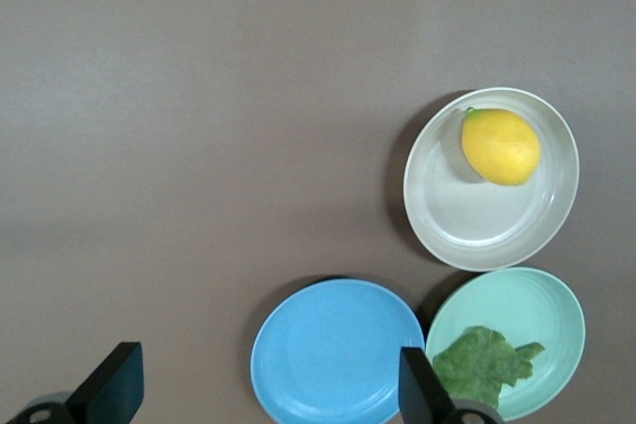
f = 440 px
1. The gripper should line up with the blue plate at pixel <326, 349>; which way should it move sideways?
Right
2. If you use the blue plate at pixel <326, 349> as a reference, is the lemon on the left or the right in the photo?
Right
